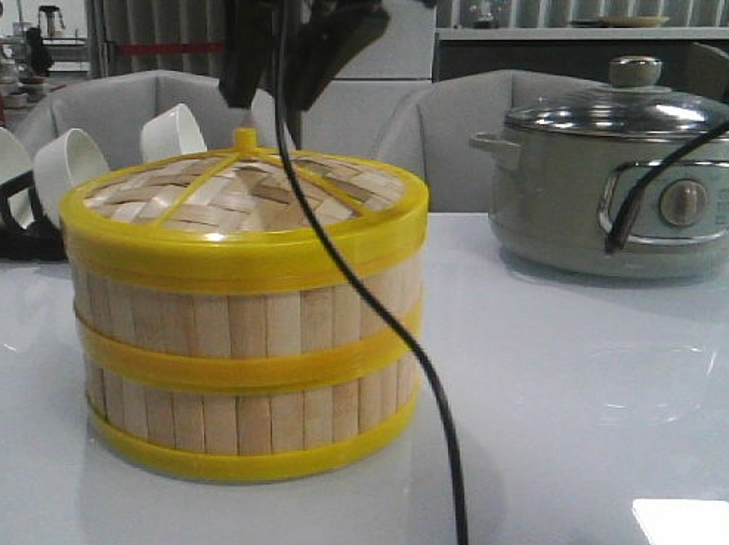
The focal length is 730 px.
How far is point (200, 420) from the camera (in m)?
0.389
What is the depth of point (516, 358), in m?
0.555
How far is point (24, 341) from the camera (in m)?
0.587
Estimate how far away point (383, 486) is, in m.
0.404
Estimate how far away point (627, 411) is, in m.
0.477
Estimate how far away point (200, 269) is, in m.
0.349
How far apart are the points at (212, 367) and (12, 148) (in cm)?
59.6
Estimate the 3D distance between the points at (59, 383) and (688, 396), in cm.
43.7
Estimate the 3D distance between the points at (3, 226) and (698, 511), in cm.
69.4
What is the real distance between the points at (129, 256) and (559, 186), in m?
0.463
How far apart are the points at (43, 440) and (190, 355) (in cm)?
13.9
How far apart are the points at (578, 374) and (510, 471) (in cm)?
15.1
